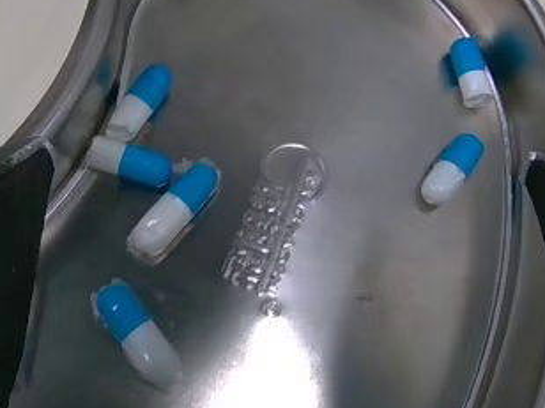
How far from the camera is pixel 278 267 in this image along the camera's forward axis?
0.15 m

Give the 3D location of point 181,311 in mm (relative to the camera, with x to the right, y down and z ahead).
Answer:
(-19, 21, 141)

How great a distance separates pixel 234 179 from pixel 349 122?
0.03 metres

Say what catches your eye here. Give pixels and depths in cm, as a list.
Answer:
- blue-white capsules [174,211]: 14.3 cm

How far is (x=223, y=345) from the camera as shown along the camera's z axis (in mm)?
140

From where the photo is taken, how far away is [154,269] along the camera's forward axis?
142mm

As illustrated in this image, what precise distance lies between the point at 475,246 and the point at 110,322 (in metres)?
0.08

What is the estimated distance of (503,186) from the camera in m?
0.16

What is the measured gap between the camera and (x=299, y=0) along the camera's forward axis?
17.4 cm

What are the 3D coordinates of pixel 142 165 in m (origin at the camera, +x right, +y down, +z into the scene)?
(-0.028, -0.008, 0.144)

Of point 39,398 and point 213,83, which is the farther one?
point 213,83

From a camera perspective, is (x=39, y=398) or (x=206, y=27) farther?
(x=206, y=27)

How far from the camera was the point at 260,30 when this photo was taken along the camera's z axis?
0.17 meters

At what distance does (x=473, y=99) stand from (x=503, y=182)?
0.88 inches

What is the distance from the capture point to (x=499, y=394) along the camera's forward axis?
0.14m

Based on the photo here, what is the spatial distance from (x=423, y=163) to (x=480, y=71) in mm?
29

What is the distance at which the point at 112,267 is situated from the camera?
0.14 m
